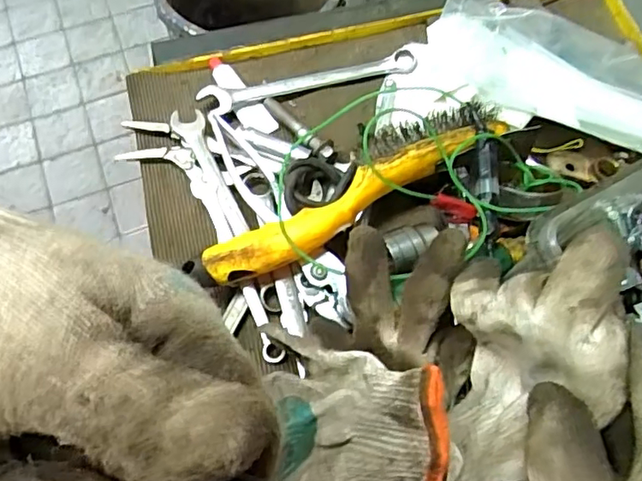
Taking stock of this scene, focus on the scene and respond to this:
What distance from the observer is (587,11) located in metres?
0.534

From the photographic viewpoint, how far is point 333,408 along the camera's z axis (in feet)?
1.073

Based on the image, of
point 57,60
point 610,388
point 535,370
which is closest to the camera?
point 610,388

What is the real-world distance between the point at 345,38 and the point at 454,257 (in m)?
0.267

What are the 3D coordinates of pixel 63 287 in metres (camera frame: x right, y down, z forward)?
(-0.070, 0.013, 0.156)

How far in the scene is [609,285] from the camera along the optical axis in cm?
27.9

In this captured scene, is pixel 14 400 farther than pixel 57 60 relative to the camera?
No

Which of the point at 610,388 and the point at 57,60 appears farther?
the point at 57,60

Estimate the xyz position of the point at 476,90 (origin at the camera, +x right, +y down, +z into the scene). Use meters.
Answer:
(0.121, -0.117, 0.445)

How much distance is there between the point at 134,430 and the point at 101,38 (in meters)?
1.873

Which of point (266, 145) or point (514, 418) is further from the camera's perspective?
point (266, 145)

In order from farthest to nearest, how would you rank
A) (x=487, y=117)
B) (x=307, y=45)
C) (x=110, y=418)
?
(x=307, y=45) > (x=487, y=117) > (x=110, y=418)

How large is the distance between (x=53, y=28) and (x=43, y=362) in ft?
6.382

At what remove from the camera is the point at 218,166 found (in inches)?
18.37

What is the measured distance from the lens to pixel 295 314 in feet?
1.386

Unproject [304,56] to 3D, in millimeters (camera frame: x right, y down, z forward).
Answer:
(-15, -166, 517)

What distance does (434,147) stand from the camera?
1.356ft

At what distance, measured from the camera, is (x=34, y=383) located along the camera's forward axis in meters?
0.143

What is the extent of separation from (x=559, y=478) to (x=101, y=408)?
0.216 metres

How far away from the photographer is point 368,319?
14.38 inches

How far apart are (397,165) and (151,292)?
27.0 centimetres

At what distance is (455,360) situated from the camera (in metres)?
0.371

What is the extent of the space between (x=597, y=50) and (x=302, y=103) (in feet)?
0.829
